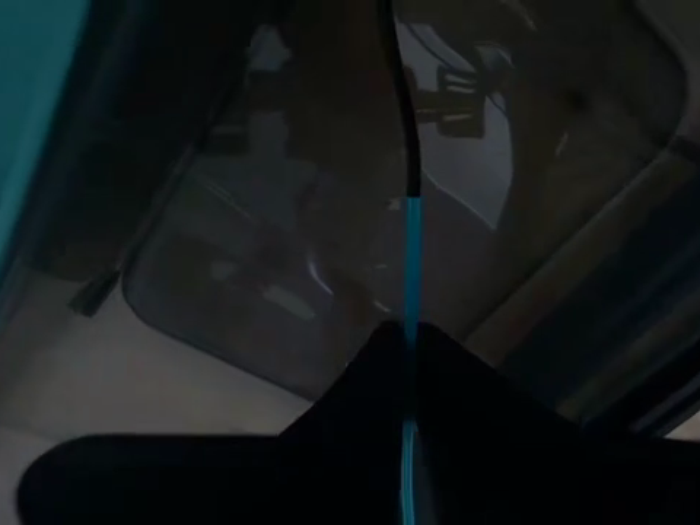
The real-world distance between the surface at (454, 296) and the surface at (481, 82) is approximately 8 cm.
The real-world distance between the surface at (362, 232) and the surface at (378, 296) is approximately 3 cm.
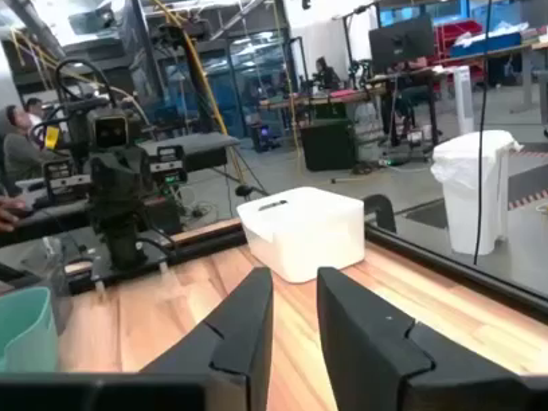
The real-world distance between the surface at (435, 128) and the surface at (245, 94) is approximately 215 cm.
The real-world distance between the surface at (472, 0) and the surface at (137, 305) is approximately 546 cm.
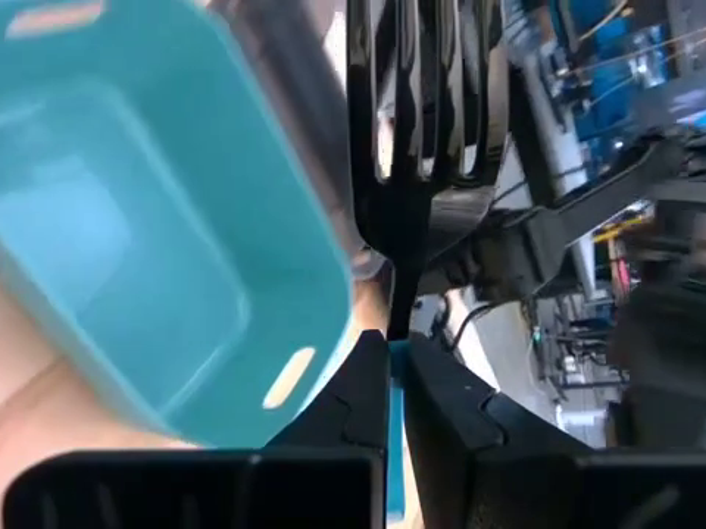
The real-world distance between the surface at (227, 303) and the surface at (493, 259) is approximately 25 cm.
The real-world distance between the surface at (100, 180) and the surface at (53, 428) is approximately 13 cm.
